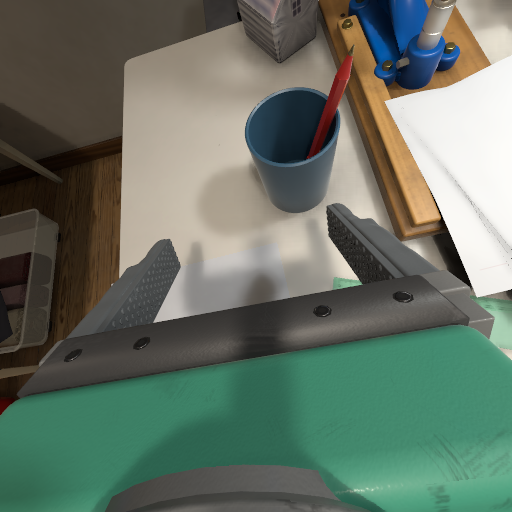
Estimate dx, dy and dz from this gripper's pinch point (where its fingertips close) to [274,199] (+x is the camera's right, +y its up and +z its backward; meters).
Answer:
(0.023, 0.044, -0.076)

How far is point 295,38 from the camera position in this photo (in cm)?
31.9

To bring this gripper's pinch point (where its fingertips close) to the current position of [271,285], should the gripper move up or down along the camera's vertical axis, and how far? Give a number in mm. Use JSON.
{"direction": "down", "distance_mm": 43}

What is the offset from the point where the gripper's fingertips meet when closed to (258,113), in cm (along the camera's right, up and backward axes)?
(0.6, 10.6, -3.1)

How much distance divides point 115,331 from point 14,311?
139.2 centimetres

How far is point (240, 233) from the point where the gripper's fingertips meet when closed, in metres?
0.101

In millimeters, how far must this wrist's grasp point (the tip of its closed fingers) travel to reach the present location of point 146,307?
83

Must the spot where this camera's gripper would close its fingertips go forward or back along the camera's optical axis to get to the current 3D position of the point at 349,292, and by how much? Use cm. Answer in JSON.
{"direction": "back", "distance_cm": 11.3}

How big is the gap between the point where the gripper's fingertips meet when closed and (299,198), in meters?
0.083

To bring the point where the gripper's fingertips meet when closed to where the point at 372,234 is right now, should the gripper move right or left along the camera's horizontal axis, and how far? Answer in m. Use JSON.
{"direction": "right", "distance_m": 0.059}

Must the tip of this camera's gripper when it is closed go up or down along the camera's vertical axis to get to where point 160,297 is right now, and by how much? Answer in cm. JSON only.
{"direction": "down", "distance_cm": 3.8}

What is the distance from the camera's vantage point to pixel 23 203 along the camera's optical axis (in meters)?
1.437

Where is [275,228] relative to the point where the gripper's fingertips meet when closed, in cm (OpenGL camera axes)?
(2.5, 1.6, -9.2)

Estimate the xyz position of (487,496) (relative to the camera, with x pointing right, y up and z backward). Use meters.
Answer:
(0.031, -0.032, -0.034)

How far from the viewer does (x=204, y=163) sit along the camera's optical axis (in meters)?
0.320

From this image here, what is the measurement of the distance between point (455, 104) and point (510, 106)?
0.150 feet

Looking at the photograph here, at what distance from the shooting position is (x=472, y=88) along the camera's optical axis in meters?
0.252

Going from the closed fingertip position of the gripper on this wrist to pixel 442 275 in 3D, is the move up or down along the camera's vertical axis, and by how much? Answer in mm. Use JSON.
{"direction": "down", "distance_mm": 20}

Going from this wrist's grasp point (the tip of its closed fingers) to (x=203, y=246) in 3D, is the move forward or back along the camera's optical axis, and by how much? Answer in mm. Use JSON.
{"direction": "forward", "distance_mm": 104}

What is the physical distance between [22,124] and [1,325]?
0.886 m
